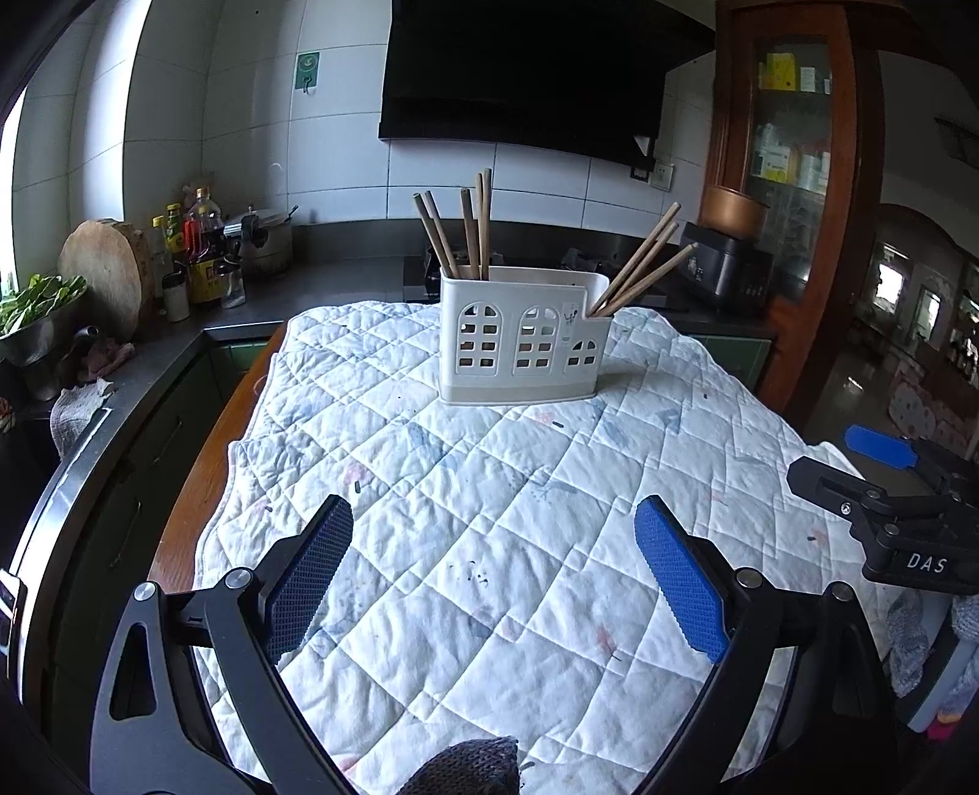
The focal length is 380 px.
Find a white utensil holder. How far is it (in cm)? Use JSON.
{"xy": [518, 335], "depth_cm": 38.5}
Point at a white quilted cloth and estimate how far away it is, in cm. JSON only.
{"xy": [494, 600], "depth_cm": 23.0}
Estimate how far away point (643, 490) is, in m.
0.329
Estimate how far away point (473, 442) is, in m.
0.372
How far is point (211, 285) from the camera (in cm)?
66.2
